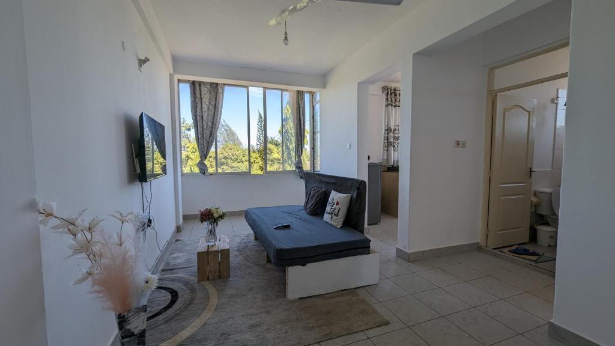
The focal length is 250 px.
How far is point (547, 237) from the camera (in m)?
3.602
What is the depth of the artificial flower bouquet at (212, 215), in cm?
290.0
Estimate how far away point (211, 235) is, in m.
2.930
